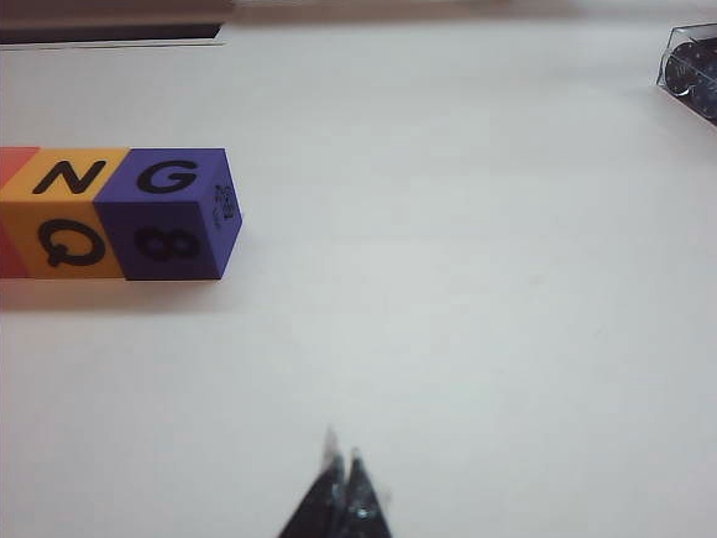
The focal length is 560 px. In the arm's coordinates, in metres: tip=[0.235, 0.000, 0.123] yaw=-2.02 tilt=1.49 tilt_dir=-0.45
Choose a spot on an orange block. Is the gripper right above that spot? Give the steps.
Orange block: at (63, 212)
Going straight down, the gripper lands: below the image
Error right in the image: about -0.158 m
Error up in the image: about 0.173 m
Image right, in the arm's axes = (cos(yaw), sin(yaw)) = (cos(-2.02), sin(-2.02)) = (-0.434, -0.901)
Image up, in the arm's axes = (-sin(yaw), cos(yaw)) = (0.901, -0.434)
Move = error right * image right + error up * image up = -0.158 * (-0.434, -0.901) + 0.173 * (0.901, -0.434) = (0.224, 0.067) m
Target = tip + move = (0.235, 0.000) + (0.224, 0.067) = (0.459, 0.067) m
Distance to move = sqrt(0.224^2 + 0.067^2) = 0.234 m
Lined up (within 0.02 m)? 0.234 >= 0.02, so no
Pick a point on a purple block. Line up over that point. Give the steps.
Purple block: at (169, 212)
Going straight down, the gripper lands: below the image
Error right in the image: about -0.105 m
Error up in the image: about 0.172 m
Image right, in the arm's axes = (cos(yaw), sin(yaw)) = (cos(-2.02), sin(-2.02)) = (-0.434, -0.901)
Image up, in the arm's axes = (-sin(yaw), cos(yaw)) = (0.901, -0.434)
Move = error right * image right + error up * image up = -0.105 * (-0.434, -0.901) + 0.172 * (0.901, -0.434) = (0.201, 0.020) m
Target = tip + move = (0.235, 0.000) + (0.201, 0.020) = (0.436, 0.020) m
Distance to move = sqrt(0.201^2 + 0.020^2) = 0.202 m
Lined up already (within 0.02 m)? 0.202 >= 0.02, so no
